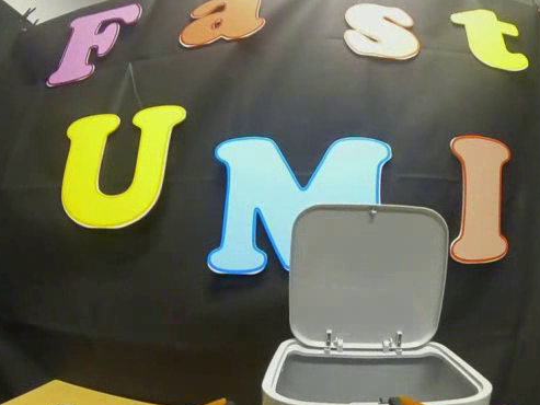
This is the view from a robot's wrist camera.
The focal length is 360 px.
Where along the depth axis is pixel (433, 59), counting from the camera, in cm? Return JSON.
=> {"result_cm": 72}
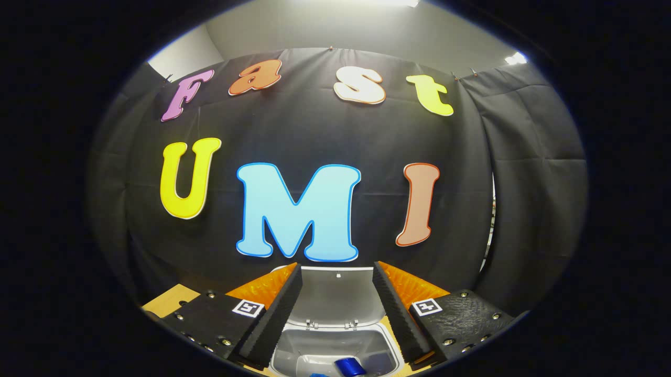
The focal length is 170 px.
Where along the depth axis is pixel (209, 186), counting from the camera, in cm? Return JSON.
=> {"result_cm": 40}
